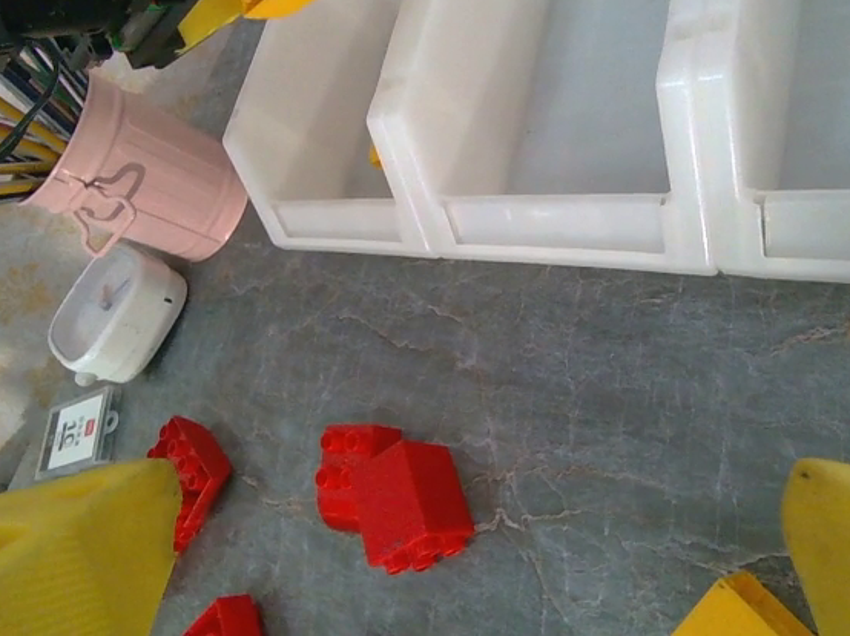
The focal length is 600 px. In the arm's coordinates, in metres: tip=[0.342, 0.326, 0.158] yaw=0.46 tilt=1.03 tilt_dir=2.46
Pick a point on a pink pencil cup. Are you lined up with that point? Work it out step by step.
Pink pencil cup: at (141, 177)
Going straight down, the gripper lands at: (724, 516)
Offset right in the image ~ -0.296 m
Offset up in the image ~ 0.200 m
Image right, in the arm's axes = (cos(yaw), sin(yaw)) = (cos(0.46), sin(0.46)) = (0.896, 0.444)
Image up, in the arm's axes = (-sin(yaw), cos(yaw)) = (-0.444, 0.896)
Move = offset right * image right + offset up * image up = -0.296 * (0.896, 0.444) + 0.200 * (-0.444, 0.896) = (-0.354, 0.048) m
New position = tip + move = (0.342, 0.326) + (-0.354, 0.048) = (-0.012, 0.374) m
Length of the move = sqrt((-0.354)**2 + 0.048**2) = 0.357 m
Lined up (within 0.02 m)? 0.357 >= 0.02, so no
